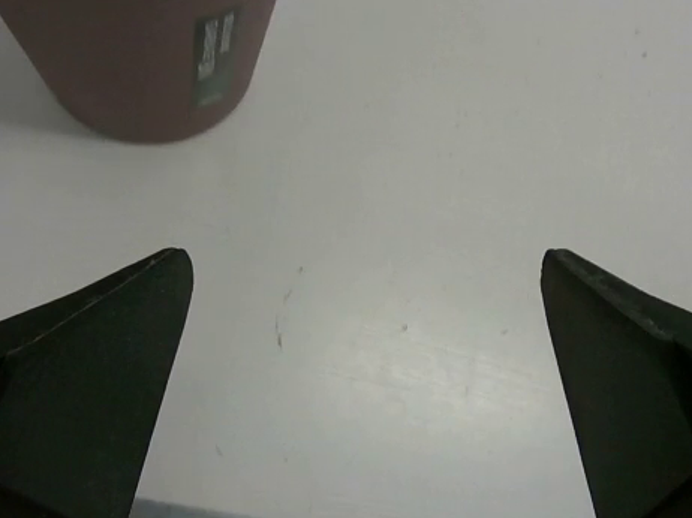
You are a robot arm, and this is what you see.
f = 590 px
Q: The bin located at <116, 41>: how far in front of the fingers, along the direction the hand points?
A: 16 cm ahead.
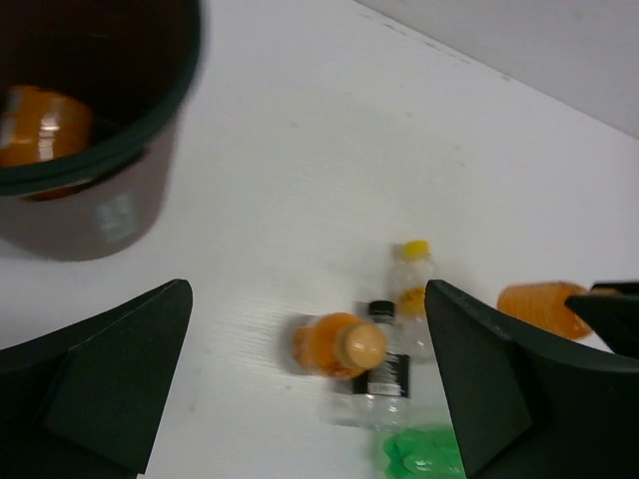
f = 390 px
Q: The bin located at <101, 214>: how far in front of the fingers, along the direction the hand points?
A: 9 cm ahead.
